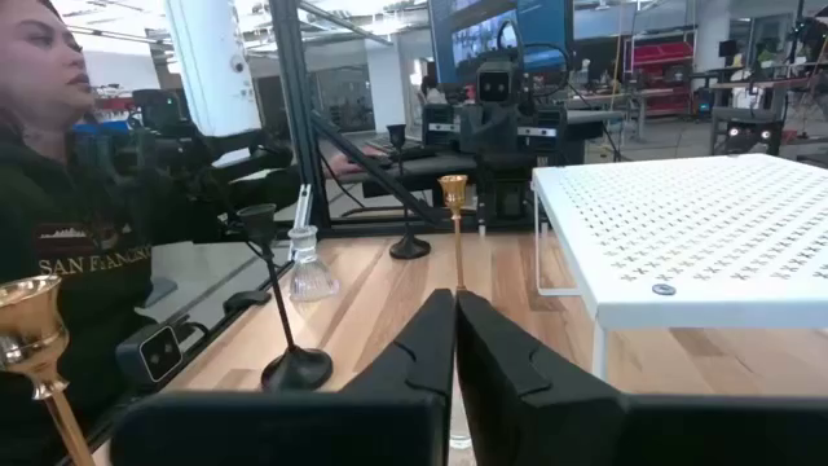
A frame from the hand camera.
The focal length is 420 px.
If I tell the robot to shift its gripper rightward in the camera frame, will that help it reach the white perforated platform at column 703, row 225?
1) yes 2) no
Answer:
1) yes
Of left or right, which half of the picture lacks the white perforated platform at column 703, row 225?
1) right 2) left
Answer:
2) left
